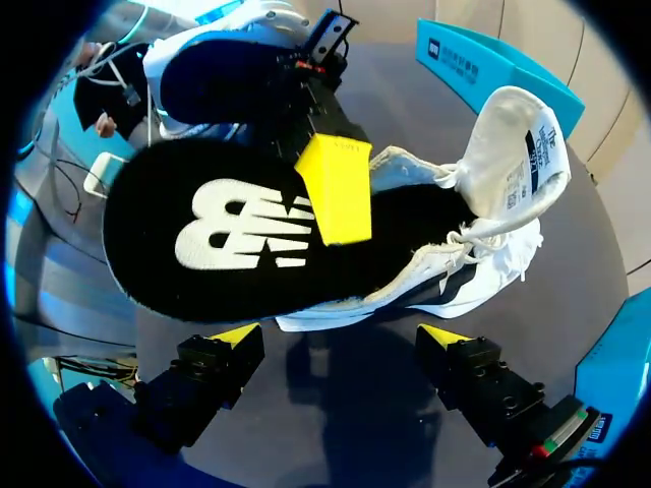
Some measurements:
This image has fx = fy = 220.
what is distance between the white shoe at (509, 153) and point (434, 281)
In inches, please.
3.6in
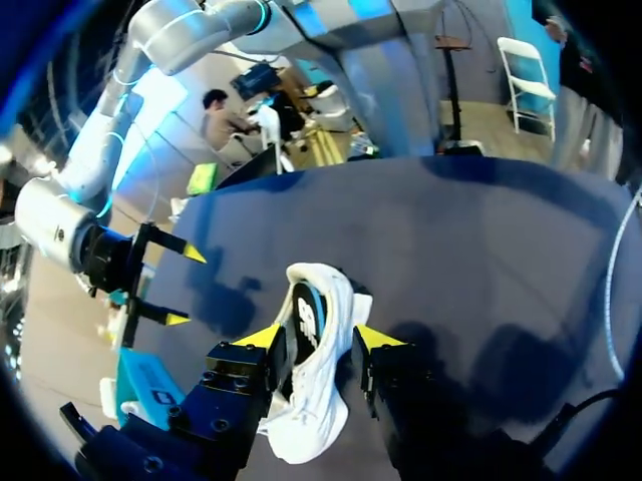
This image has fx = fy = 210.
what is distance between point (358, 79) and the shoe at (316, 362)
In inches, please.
27.3in
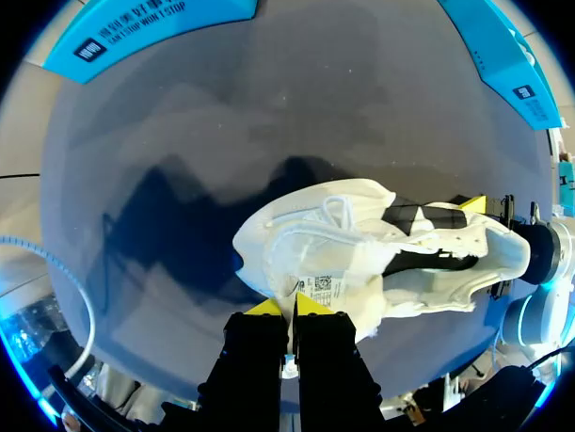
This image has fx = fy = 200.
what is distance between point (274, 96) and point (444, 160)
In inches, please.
8.5in
